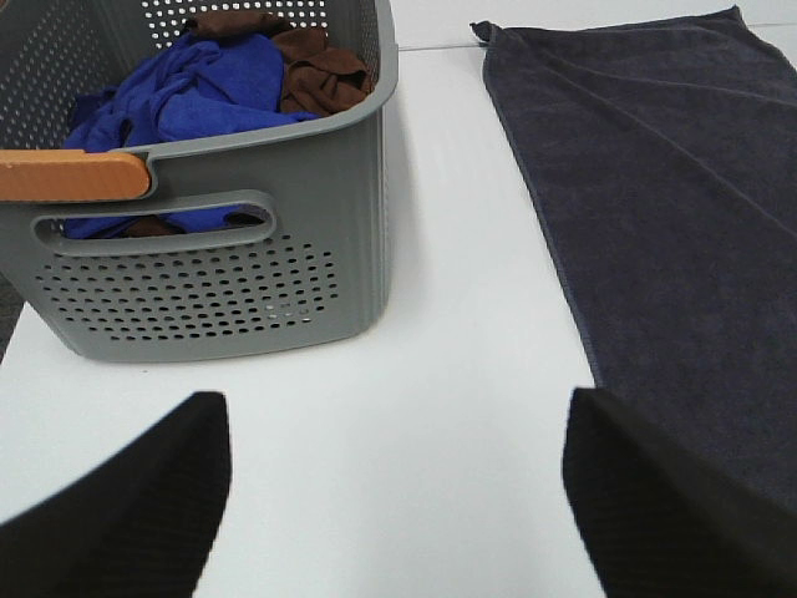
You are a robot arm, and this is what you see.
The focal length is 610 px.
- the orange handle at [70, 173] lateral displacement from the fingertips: 14 centimetres left.
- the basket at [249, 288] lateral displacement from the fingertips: 8 centimetres left.
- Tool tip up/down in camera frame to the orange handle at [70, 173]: Up.
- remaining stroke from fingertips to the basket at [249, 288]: 23 centimetres.
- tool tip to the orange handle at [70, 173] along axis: 16 centimetres.
